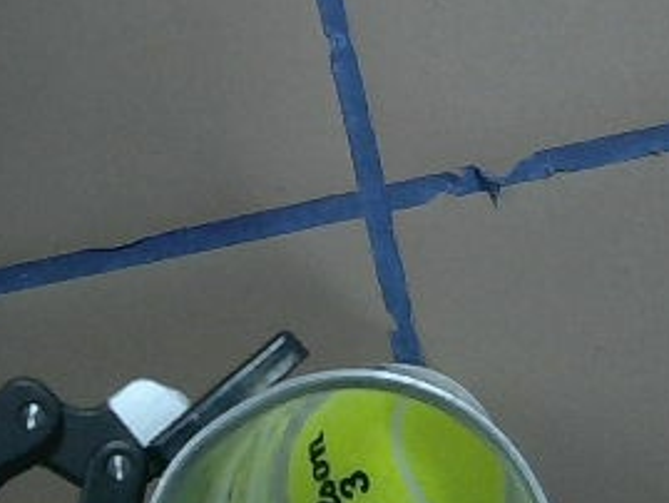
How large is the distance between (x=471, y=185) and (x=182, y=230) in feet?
0.353

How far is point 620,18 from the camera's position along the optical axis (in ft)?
1.370

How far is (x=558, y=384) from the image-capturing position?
0.409 meters

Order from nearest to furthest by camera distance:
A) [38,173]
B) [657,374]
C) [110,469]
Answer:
[110,469] < [657,374] < [38,173]

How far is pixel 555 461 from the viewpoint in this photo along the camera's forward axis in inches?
16.02

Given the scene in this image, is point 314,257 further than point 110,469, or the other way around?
point 314,257

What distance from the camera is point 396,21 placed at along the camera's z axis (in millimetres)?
426

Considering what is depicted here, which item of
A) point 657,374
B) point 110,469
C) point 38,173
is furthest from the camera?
point 38,173

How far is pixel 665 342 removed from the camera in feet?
1.334

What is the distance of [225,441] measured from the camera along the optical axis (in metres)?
0.239

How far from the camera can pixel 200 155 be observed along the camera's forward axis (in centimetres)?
42.9

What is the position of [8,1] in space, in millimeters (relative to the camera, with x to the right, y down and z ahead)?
(-128, -98, 442)

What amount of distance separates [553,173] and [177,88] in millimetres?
142

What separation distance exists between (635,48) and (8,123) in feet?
0.773

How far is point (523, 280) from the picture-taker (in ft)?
1.356

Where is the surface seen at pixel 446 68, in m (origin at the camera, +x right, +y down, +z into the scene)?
(0.041, -0.067, 0.422)

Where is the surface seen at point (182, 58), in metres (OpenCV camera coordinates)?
(-0.058, -0.073, 0.433)

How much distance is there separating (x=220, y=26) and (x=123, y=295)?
10.8cm

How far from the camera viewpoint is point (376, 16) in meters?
0.427

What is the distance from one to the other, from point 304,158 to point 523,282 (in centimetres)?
9.1

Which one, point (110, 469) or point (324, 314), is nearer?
point (110, 469)

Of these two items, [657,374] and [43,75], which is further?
[43,75]

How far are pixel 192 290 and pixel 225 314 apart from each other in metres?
0.015
